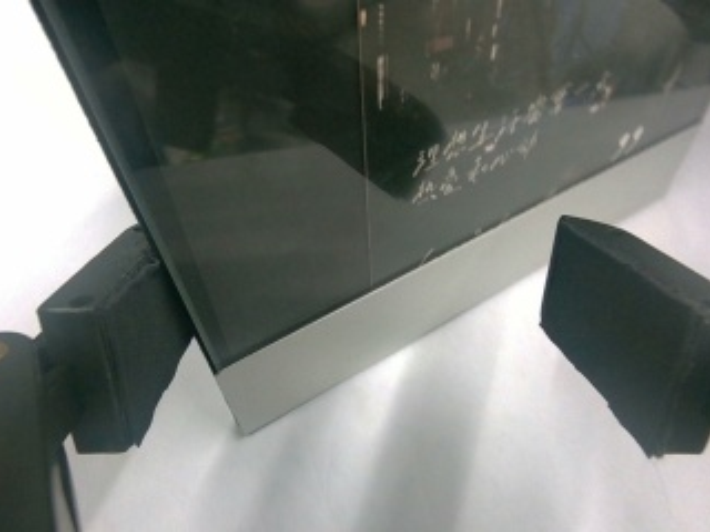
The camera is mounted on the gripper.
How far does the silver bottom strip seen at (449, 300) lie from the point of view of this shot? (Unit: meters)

0.126 meters

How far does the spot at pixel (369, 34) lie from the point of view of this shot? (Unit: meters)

0.067 meters

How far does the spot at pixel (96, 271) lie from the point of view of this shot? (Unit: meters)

0.075 meters

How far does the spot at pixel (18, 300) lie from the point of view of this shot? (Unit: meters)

0.130 meters

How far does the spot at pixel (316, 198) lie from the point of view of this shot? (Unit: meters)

0.078 meters

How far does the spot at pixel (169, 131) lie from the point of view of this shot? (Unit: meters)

0.060 meters

